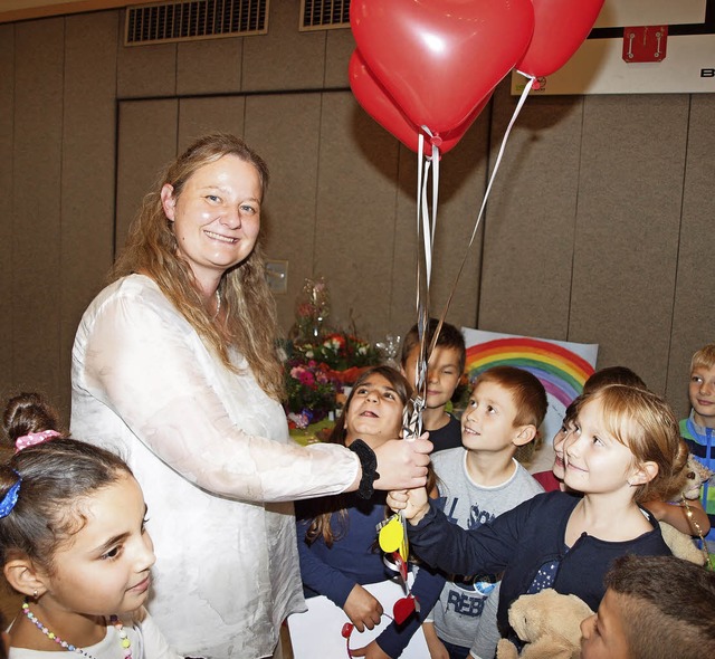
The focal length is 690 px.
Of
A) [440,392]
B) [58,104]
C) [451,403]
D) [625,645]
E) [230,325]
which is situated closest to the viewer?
[625,645]

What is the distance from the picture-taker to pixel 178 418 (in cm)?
123

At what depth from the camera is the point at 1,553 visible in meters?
1.12

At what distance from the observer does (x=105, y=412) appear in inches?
52.3

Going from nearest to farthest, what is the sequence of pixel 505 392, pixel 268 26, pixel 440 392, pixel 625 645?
pixel 625 645
pixel 505 392
pixel 440 392
pixel 268 26

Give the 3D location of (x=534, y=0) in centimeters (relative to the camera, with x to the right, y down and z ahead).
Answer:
(42, -78, 163)

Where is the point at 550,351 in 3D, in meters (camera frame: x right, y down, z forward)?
(1.06, 0.12, 3.80)

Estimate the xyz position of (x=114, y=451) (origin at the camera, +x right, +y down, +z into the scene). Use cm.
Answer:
(-46, 23, 132)

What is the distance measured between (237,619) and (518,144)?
10.3 feet

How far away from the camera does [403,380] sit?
2168 mm

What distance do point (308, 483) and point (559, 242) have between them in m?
2.94

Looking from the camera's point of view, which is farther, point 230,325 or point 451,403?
point 451,403

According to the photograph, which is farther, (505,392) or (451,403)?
(451,403)

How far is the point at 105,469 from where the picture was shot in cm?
119

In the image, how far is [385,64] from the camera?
146 centimetres

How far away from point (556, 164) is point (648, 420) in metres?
2.70

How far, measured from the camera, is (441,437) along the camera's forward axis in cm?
242

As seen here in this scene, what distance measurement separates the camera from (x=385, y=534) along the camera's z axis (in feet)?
4.36

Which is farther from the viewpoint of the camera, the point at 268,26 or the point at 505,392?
the point at 268,26

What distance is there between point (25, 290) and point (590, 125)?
432cm

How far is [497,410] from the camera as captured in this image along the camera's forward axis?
1.92 m

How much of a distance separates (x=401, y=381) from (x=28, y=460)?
47.3 inches

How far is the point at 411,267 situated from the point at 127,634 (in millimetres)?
3184
